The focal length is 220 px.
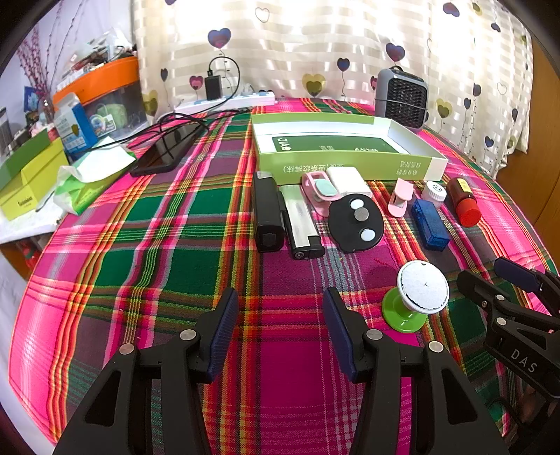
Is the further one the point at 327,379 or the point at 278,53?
the point at 278,53

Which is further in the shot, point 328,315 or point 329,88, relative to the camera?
point 329,88

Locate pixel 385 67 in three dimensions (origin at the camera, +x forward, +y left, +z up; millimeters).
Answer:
(443, -323, 520)

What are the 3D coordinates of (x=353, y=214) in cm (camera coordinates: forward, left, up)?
(15.2, -5.4, 1.7)

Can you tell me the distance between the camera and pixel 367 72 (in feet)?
1.518

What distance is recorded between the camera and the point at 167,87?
0.454 metres

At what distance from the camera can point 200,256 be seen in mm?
148

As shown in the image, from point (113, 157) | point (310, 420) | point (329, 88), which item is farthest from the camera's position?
point (329, 88)

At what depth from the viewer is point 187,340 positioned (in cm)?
7.0

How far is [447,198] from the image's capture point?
203mm

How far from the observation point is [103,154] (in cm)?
21.7

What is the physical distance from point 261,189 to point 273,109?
372mm

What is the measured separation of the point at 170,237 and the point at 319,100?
1.853 ft

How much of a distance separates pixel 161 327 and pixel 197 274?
45mm

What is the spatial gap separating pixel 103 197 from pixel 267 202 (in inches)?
9.15

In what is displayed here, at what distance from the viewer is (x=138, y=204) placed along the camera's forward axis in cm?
19.5

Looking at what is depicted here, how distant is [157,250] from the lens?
152 mm

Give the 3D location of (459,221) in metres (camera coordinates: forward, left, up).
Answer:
(0.175, -0.196, 0.018)

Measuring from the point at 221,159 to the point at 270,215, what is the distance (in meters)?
0.154

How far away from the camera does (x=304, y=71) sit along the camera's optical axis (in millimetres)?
475

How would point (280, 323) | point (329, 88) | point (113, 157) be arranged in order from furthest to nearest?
point (329, 88), point (113, 157), point (280, 323)

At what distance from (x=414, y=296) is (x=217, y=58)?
663mm

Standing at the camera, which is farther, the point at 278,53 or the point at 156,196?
the point at 278,53
